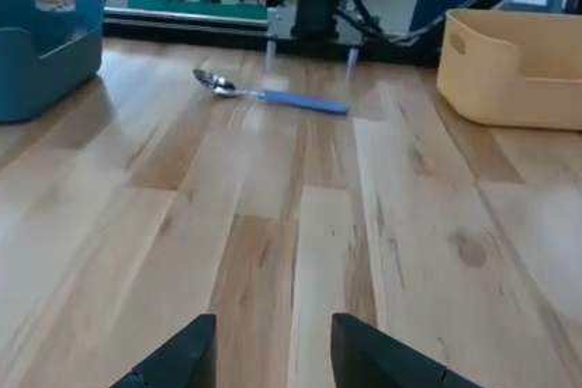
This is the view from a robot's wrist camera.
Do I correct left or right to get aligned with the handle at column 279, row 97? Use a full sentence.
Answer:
To reach the handle at column 279, row 97, the hand has to go right.
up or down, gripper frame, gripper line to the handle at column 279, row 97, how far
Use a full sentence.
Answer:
In the gripper frame, the vertical correction needed to align with the handle at column 279, row 97 is 2.0 in up.
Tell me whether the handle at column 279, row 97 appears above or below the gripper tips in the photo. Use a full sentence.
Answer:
The handle at column 279, row 97 appears above the gripper tips in the photo.
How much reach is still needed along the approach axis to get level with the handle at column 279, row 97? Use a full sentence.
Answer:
Along the tool axis, the handle at column 279, row 97 sits beyond the tool tip by 15.8 in.
